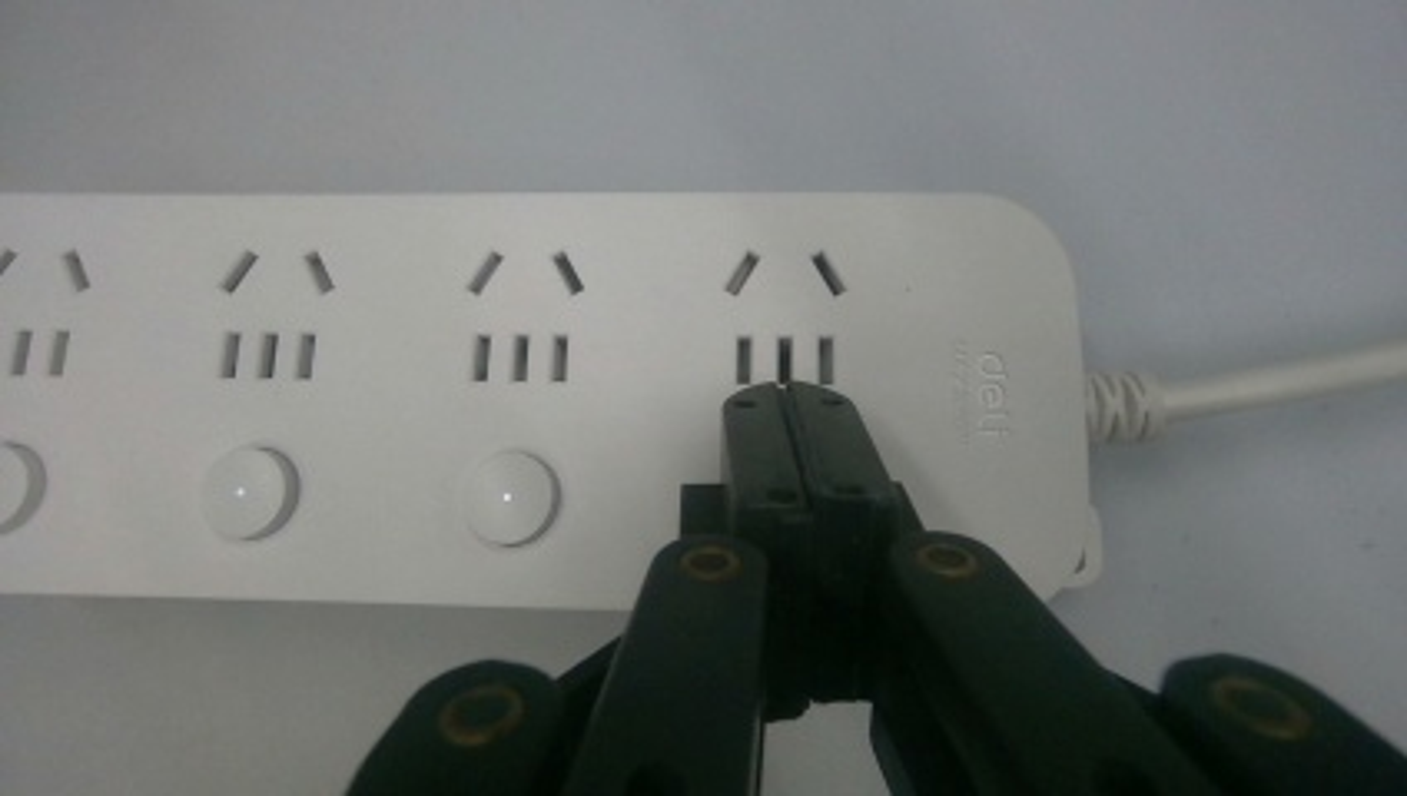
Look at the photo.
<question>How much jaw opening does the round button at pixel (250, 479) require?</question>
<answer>1.5 cm</answer>
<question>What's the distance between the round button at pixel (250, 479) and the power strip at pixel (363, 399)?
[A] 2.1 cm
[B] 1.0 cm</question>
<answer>[A] 2.1 cm</answer>
